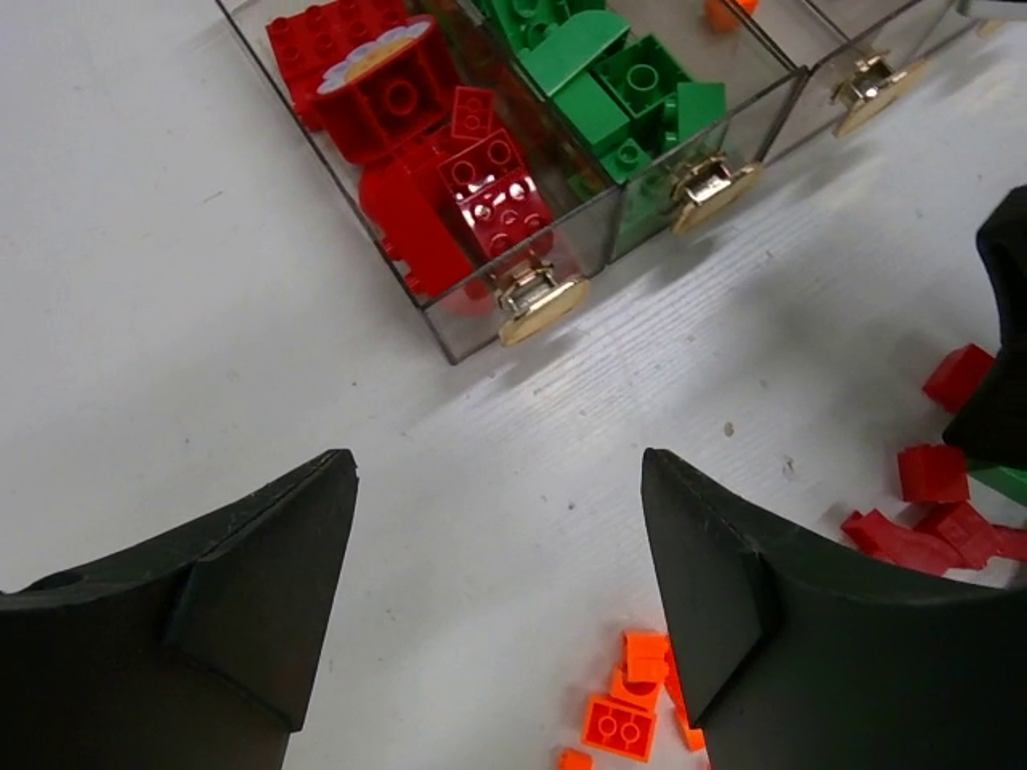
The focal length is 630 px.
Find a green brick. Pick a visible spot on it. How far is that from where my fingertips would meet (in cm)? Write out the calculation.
Where the fingertips would meet: pixel (493, 462), depth ≈ 14.9 cm
Green brick: pixel (586, 105), depth ≈ 25.2 cm
Ahead = object depth − fingertip depth = 25.2 − 14.9 = 10.3 cm
Right of the fingertips ≈ 3.3 cm
Down from the fingertips ≈ -13.3 cm
Distance = √(ahead² + right² + down²) = √(10.3² + 3.3² + (-13.3)²) = 17.1 cm
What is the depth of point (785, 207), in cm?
27.3
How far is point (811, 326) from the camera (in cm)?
26.0
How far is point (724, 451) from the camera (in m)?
0.25
